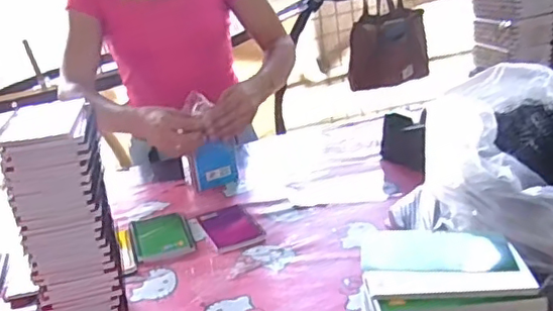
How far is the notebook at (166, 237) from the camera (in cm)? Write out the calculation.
Endpoints: (132, 245), (192, 233)
Physical size ≈ 9.9 cm
Size in the image = √((192 − 132)² + (245 − 233)²) = 61 px
Focal length ≈ 600 px
Distance from the camera = focal length × physical size ÷ size in the image = 600 × 9.9 ÷ 61 = 97.4 cm
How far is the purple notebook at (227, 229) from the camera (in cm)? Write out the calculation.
Endpoints: (196, 218), (265, 235)
Physical size ≈ 11.8 cm
Size in the image = √((265 − 196)² + (235 − 218)²) = 71 px
Distance from the camera = focal length × physical size ÷ size in the image = 600 × 11.8 ÷ 71 = 99.7 cm
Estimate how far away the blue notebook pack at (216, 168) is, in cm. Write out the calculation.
Endpoints: (210, 141), (210, 189)
Physical size ≈ 9.1 cm
Size in the image = 189 − 141 = 48 px
Distance from the camera = focal length × physical size ÷ size in the image = 600 × 9.1 ÷ 48 = 113.8 cm
